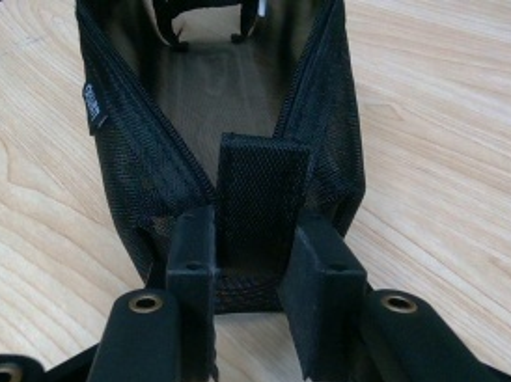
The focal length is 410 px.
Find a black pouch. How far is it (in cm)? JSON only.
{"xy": [219, 94], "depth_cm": 23.0}
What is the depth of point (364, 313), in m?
0.072
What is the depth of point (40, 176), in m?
0.202
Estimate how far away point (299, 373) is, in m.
0.135
